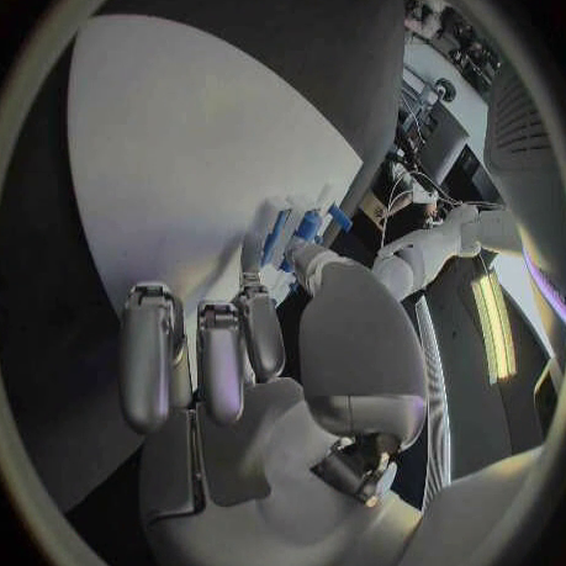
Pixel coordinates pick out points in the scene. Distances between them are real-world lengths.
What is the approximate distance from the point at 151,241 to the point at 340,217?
256 millimetres

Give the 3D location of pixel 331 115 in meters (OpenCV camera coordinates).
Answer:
(0.042, -0.117, 0.113)

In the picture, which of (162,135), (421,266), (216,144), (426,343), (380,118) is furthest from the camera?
(426,343)

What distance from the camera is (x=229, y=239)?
4.55 inches

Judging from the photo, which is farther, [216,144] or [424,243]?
[424,243]

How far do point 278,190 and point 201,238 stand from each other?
6.8 centimetres

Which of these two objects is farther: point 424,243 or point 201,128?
point 424,243

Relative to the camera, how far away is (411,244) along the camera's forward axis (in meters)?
0.34

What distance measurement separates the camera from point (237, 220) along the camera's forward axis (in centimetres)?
10.9

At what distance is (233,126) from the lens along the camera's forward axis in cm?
6.3

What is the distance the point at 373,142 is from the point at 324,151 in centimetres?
23.2

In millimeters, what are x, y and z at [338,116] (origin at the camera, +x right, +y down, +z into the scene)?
(53, -127, 123)

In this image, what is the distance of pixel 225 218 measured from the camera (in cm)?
9.8

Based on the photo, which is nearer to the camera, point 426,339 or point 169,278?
point 169,278

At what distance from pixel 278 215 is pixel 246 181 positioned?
3.6 cm

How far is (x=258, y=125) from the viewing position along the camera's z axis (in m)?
0.07

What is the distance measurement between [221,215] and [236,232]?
0.02 meters

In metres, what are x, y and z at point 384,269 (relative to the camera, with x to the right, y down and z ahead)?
(0.233, -0.025, 0.341)

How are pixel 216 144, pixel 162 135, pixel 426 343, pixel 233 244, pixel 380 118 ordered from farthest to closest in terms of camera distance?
pixel 426 343 > pixel 380 118 > pixel 233 244 > pixel 216 144 > pixel 162 135

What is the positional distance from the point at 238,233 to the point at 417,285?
0.42m

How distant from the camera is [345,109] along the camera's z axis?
0.403 feet

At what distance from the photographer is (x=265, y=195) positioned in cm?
11.7

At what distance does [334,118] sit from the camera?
4.74 inches
